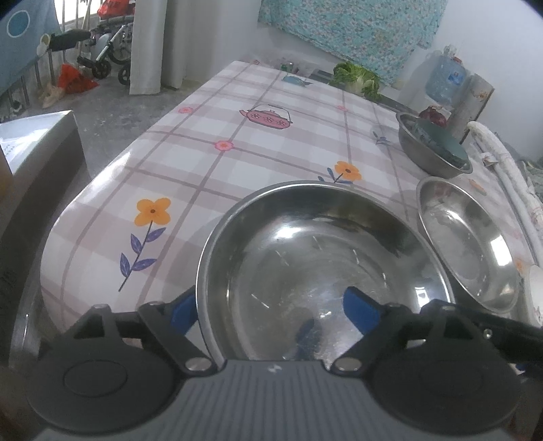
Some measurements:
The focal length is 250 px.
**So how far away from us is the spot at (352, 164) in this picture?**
Somewhere near 30.7 cm.

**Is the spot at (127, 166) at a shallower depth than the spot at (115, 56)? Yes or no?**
yes

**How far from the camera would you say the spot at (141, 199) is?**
Roughly 19.9 cm from the viewpoint.

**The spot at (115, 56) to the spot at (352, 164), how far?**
About 231.7 cm, straight-line.

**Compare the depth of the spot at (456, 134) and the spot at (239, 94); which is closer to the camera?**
The spot at (239, 94), by the look of it.

